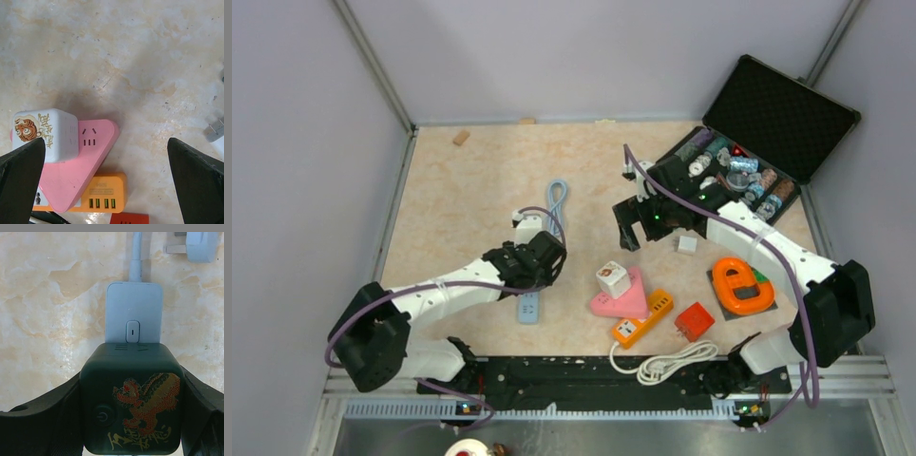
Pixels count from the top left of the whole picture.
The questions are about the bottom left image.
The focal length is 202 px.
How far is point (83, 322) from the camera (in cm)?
18.8
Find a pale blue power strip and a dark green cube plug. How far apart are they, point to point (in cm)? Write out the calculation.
Pale blue power strip: at (134, 309), depth ≈ 15.5 cm
Dark green cube plug: at (131, 393), depth ≈ 10.7 cm
Offset in the image plane ≈ 5.3 cm
Depth offset = 15.5 − 10.7 = 4.8 cm
Distance = √(offset in the image plane² + depth offset²) = √(5.3² + 4.8²) = 7.2 cm
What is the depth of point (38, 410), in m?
0.069
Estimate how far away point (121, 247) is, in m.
0.171
